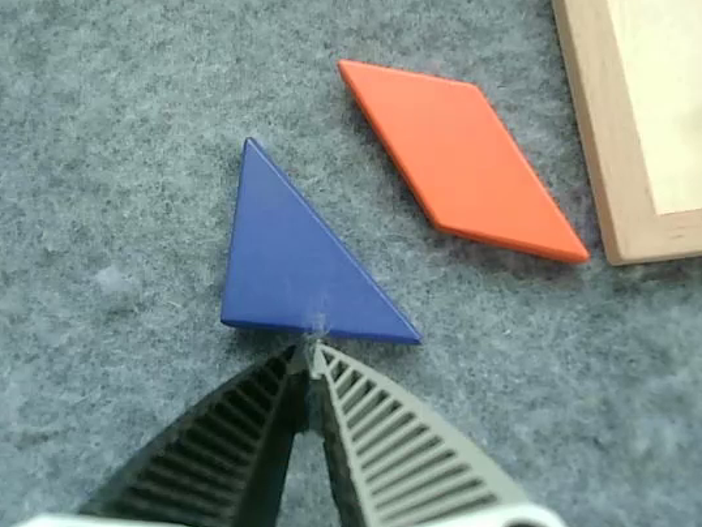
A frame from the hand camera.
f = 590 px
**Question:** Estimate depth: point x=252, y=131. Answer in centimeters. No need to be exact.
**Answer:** About 15 centimeters

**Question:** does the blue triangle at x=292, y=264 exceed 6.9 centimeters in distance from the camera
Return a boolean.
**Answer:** True

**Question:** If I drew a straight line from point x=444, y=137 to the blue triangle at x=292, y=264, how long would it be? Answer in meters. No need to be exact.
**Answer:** About 0.05 meters

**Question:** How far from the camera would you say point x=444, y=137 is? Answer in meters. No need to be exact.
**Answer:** About 0.14 meters

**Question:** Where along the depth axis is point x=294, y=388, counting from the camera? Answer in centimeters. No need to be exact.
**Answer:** About 12 centimeters

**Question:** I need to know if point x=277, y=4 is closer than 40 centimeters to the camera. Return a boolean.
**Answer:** True

